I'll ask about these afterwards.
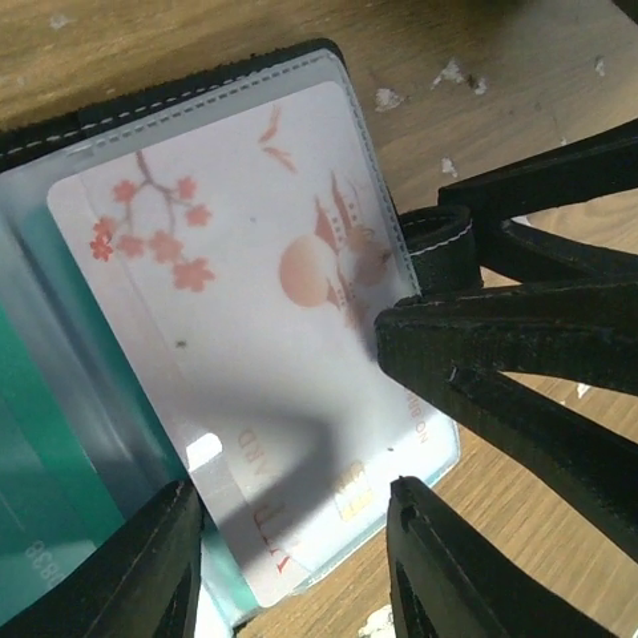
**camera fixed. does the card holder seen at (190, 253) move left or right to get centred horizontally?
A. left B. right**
B.

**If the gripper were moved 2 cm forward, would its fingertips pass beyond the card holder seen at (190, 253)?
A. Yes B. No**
A.

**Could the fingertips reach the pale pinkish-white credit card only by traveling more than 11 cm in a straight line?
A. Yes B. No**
B.

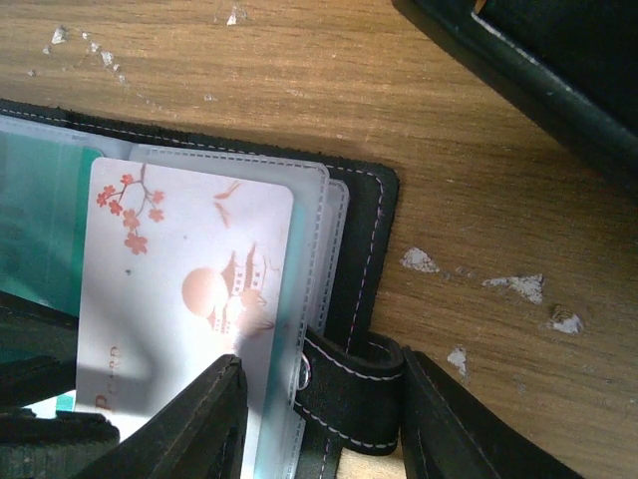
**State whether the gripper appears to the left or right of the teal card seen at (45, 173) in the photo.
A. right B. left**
A.

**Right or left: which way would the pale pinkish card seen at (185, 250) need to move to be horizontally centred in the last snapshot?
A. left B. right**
B.

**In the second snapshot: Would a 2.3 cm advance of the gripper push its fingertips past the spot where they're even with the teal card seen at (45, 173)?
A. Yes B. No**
B.

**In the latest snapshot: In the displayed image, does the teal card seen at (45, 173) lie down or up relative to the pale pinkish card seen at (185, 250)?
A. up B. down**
A.

